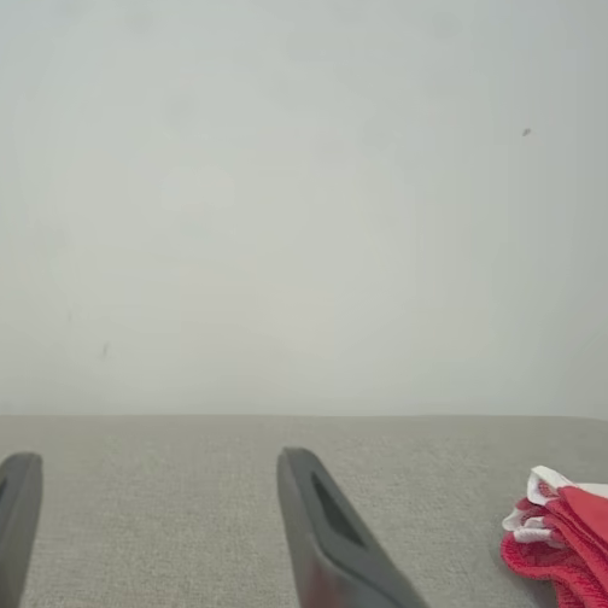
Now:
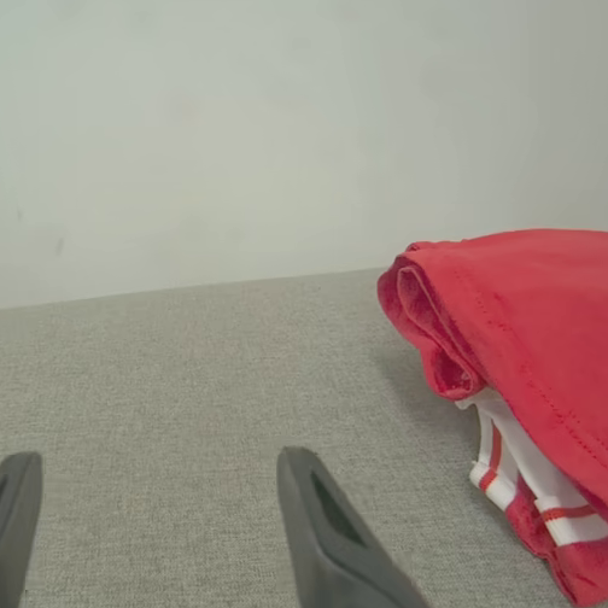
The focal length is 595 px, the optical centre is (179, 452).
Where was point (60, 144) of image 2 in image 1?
[120, 258]
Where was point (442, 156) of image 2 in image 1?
[485, 308]
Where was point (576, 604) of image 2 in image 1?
out of view
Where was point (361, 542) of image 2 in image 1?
on the gripper
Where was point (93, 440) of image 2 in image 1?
out of view
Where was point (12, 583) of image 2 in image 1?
on the gripper
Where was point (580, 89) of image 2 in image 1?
out of view
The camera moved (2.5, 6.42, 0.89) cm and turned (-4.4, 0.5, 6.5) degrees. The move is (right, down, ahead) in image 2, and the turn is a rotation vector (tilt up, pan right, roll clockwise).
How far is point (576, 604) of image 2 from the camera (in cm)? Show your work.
Same point in image 1: out of view, so can't triangulate
Depth by eye ~ 19.1 cm
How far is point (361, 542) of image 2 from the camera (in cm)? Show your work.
Same point in image 1: it moves with the camera, so can't triangulate
Depth by eye ~ 9.1 cm
